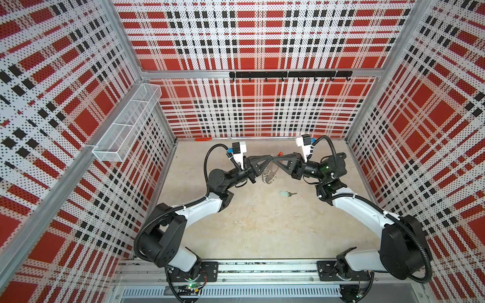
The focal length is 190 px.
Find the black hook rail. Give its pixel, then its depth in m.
(348, 75), 0.909 m
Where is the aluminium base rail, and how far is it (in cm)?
(240, 280), 73.8 cm
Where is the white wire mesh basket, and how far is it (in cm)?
(114, 148), 69.3 cm
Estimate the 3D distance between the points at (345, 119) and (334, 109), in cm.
11.8
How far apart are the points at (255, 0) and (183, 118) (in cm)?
73.5
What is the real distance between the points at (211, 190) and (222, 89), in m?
0.62
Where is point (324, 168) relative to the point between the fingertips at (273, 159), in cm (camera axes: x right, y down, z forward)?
15.8, 2.7, -5.9
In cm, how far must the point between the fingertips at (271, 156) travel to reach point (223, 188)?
20.0
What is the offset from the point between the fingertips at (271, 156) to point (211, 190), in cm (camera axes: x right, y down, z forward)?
-21.0, 11.8, -1.9
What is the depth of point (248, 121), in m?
1.21
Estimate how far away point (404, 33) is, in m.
0.78
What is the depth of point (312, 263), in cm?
77.9
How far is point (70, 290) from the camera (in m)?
0.57
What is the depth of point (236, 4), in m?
0.72
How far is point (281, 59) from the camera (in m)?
0.89
